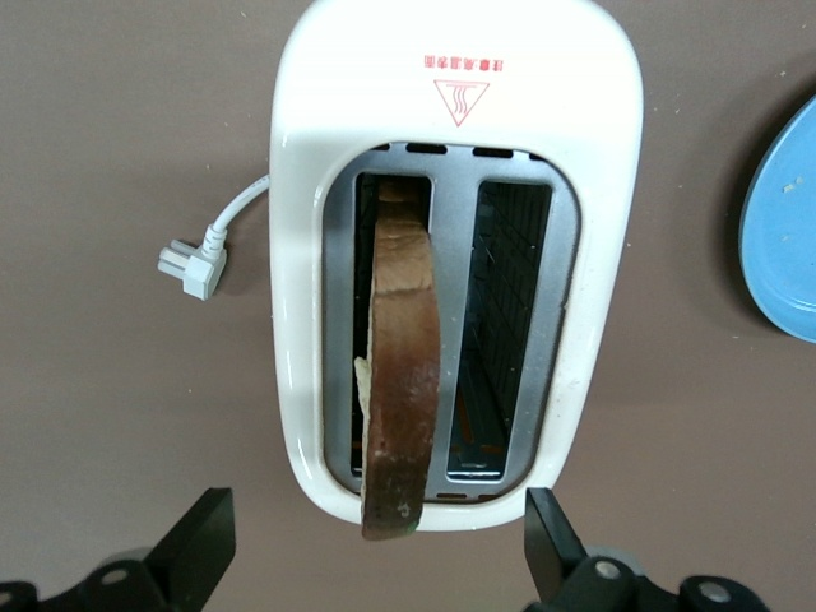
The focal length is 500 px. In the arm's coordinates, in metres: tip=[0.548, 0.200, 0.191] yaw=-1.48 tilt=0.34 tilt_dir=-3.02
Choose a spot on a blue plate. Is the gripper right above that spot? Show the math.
Blue plate: pixel (778, 232)
Going straight down, the gripper lands at: (381, 498)
Offset right in the picture ≈ 0.258 m
Offset up in the picture ≈ 0.033 m
Picture right, in the arm's axes = (cos(yaw), sin(yaw)) = (cos(-1.48), sin(-1.48)) = (0.091, -0.996)
Picture up, in the arm's axes = (-sin(yaw), cos(yaw)) = (0.996, 0.091)
Move = offset right × picture right + offset up × picture up = 0.258 × (0.091, -0.996) + 0.033 × (0.996, 0.091) = (0.056, -0.254) m
Target = tip + move = (0.548, 0.200) + (0.056, -0.254) = (0.604, -0.054) m
Length of the move = √(0.056² + (-0.254)²) = 0.260 m
Lined up (within 0.02 m)? 0.260 ≥ 0.02, so no
